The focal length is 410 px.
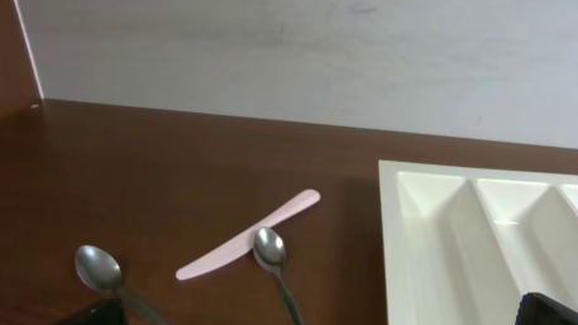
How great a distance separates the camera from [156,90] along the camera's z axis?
0.67 meters

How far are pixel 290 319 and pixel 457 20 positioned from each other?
1.422 feet

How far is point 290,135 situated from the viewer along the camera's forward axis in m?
0.59

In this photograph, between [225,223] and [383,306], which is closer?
[383,306]

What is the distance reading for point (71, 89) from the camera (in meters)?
0.70

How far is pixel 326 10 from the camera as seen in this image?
55.7 centimetres

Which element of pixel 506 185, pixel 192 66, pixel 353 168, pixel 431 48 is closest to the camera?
pixel 506 185

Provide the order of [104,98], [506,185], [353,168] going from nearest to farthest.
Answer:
[506,185]
[353,168]
[104,98]

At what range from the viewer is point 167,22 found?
61.4cm

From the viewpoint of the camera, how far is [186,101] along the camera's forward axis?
662 mm

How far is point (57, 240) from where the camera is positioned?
390 millimetres

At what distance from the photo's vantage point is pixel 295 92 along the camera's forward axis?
61.6 cm

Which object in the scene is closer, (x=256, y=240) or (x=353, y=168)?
(x=256, y=240)

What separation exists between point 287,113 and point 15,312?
1.372 feet

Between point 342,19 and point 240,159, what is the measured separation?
0.768 ft

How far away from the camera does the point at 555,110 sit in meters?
0.54

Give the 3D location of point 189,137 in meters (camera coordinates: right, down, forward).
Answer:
(-0.137, -0.035, 0.585)

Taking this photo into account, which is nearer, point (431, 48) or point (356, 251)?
point (356, 251)

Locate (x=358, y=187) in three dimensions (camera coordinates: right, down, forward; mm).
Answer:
(80, 29, 465)

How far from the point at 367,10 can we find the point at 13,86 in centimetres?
54.7

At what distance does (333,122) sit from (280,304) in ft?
1.17

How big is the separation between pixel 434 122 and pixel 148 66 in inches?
17.29

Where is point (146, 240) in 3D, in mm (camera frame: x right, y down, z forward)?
(-130, 72, 387)
